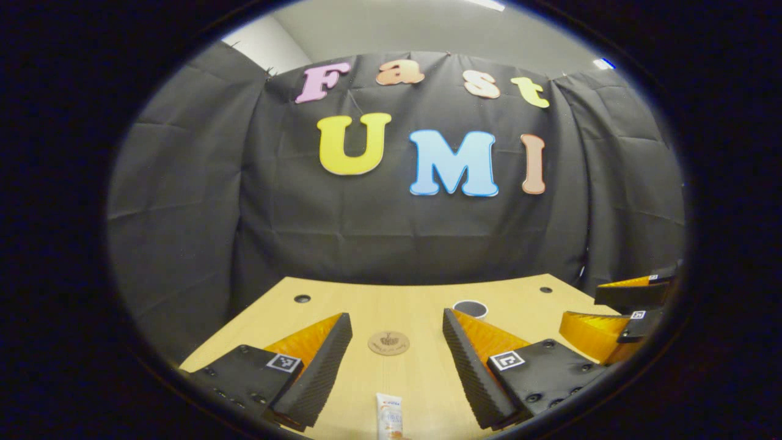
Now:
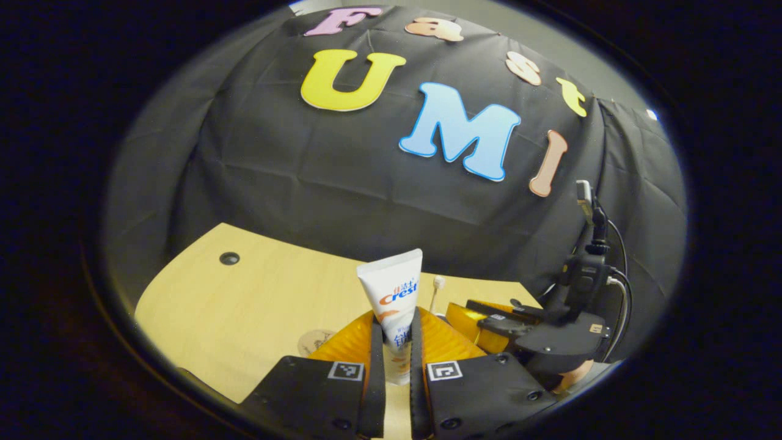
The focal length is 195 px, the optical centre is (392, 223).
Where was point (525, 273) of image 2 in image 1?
[552, 263]
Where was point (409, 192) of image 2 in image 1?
[429, 225]
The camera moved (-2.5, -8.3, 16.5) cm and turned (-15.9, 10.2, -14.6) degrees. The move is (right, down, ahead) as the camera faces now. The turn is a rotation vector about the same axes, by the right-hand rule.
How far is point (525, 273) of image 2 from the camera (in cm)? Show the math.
Match in image 1: (552, 263)
Lens distortion: too large to triangulate
Estimated depth ≈ 80.3 cm
